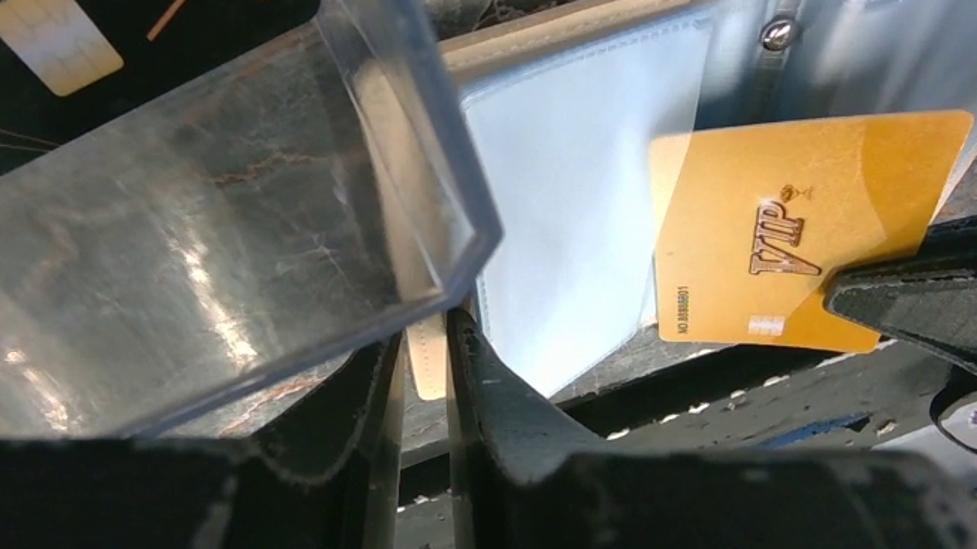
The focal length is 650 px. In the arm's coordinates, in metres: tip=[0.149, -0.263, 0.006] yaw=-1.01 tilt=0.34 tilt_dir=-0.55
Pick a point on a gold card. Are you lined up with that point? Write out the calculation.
Gold card: at (793, 199)
Spot straight below the gripper: (420, 316)
Gap right in the picture ≈ 0.076 m
Gap up in the picture ≈ 0.030 m
Picture right, in the arm's axes = (cos(yaw), sin(yaw)) = (cos(-1.01), sin(-1.01)) = (0.532, -0.847)
Picture up, in the arm's axes = (-sin(yaw), cos(yaw)) = (0.847, 0.532)
Move = gap right · picture right + gap up · picture up = 0.076 · (0.532, -0.847) + 0.030 · (0.847, 0.532) = (0.066, -0.048) m
Goal = tip + move = (0.149, -0.263) + (0.066, -0.048) = (0.215, -0.311) m
Length of the move = √(0.066² + (-0.048)²) = 0.082 m
Lined up (within 0.02 m)? 0.082 ≥ 0.02, so no
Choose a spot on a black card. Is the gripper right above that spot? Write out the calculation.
Black card: at (6, 8)
Spot straight below the gripper: (420, 316)
Gap right in the picture ≈ -0.050 m
Gap up in the picture ≈ 0.088 m
Picture right, in the arm's axes = (cos(yaw), sin(yaw)) = (cos(-1.01), sin(-1.01)) = (0.532, -0.847)
Picture up, in the arm's axes = (-sin(yaw), cos(yaw)) = (0.847, 0.532)
Move = gap right · picture right + gap up · picture up = -0.050 · (0.532, -0.847) + 0.088 · (0.847, 0.532) = (0.048, 0.089) m
Goal = tip + move = (0.149, -0.263) + (0.048, 0.089) = (0.197, -0.174) m
Length of the move = √(0.048² + 0.089²) = 0.101 m
Lined up (within 0.02 m)? 0.101 ≥ 0.02, so no
